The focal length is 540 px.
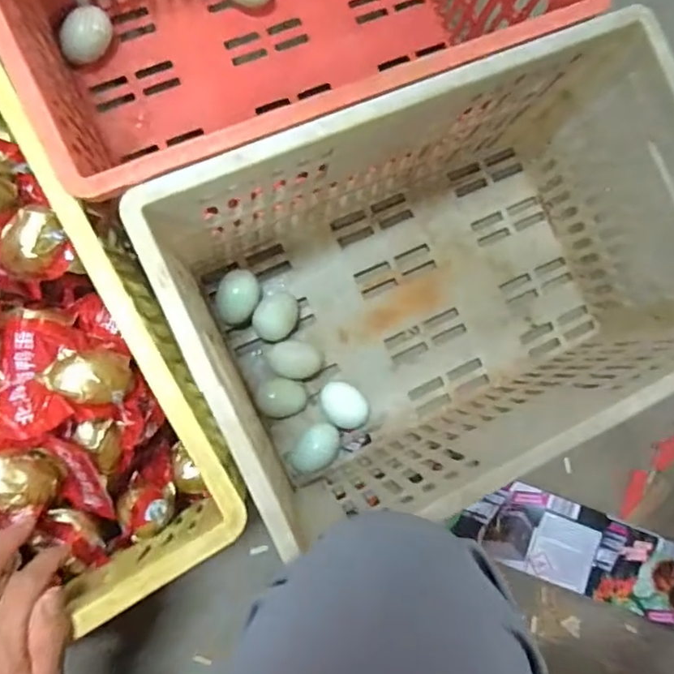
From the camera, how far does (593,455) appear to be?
653mm

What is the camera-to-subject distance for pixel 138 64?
61.3cm

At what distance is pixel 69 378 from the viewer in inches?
16.39

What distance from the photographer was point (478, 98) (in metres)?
0.46

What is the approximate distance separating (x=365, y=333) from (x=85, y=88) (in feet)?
1.35

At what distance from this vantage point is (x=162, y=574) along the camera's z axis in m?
0.37

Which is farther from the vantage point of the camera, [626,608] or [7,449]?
[626,608]

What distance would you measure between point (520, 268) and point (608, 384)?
23.2cm

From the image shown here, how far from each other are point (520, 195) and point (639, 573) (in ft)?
1.63

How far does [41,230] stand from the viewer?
42.5 cm

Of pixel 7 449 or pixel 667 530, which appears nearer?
pixel 7 449

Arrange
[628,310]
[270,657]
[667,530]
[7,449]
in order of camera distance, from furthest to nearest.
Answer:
[667,530]
[628,310]
[7,449]
[270,657]

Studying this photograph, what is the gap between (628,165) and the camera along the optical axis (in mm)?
521

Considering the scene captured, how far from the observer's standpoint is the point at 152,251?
0.38m

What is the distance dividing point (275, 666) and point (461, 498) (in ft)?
0.54

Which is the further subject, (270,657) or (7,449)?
(7,449)

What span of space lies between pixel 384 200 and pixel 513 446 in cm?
34.2

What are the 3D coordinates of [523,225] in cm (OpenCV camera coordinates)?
(23.5, -14.0, 66.3)

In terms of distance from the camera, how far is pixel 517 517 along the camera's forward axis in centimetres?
64.4

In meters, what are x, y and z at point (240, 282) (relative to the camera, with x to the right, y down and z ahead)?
(-0.102, -0.058, 0.582)

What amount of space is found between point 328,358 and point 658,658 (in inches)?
21.63

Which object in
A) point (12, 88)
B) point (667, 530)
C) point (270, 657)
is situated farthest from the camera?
point (667, 530)

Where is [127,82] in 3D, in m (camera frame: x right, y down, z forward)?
(-0.232, -0.284, 0.610)
